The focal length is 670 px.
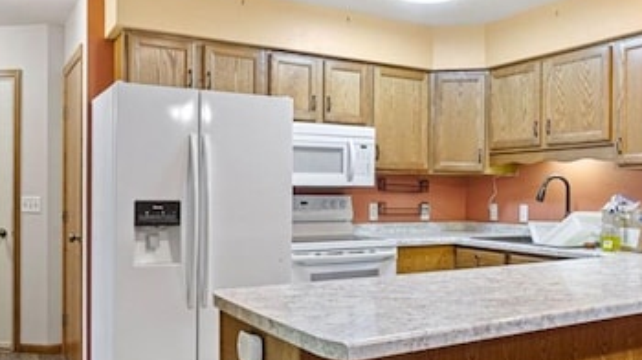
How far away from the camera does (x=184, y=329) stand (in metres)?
3.26

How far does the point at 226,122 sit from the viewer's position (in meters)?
3.34

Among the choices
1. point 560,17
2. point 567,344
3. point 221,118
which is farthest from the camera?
point 560,17

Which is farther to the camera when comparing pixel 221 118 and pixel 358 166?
pixel 358 166

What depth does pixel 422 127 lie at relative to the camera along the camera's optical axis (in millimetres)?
4576

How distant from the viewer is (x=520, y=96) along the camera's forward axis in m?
4.23

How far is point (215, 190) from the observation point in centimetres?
331

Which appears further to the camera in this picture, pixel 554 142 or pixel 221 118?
pixel 554 142

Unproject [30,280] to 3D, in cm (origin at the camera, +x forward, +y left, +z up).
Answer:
(497, 208, -73)

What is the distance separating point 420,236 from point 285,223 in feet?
5.31

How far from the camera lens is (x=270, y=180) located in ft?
11.3

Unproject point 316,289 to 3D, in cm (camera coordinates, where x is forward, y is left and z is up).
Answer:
(204, 1, -34)

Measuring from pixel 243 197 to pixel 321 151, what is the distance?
892 mm

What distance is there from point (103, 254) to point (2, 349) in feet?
7.22

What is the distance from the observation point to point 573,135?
3.82 meters

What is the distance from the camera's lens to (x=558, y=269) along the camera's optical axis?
2502 millimetres

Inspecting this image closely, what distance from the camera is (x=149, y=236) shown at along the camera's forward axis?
3.28 m

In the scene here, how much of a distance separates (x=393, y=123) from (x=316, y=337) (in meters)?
3.20

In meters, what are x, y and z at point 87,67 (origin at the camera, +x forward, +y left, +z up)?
(3.86, 1.28, 0.62)

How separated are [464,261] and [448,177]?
1.02m

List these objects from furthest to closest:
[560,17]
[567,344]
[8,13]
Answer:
[8,13]
[560,17]
[567,344]

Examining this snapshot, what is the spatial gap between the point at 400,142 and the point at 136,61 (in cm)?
176
